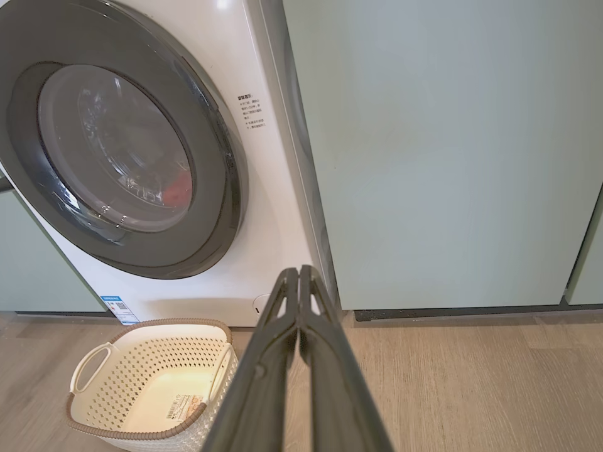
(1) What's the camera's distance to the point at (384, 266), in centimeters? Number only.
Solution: 57.1
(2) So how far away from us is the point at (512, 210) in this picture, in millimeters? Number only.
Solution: 476
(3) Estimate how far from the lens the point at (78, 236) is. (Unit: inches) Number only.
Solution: 24.3
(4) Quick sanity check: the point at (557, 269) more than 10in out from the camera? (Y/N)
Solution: Y
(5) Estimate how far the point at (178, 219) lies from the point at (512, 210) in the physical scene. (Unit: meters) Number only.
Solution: 0.565
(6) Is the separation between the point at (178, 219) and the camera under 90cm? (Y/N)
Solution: Y
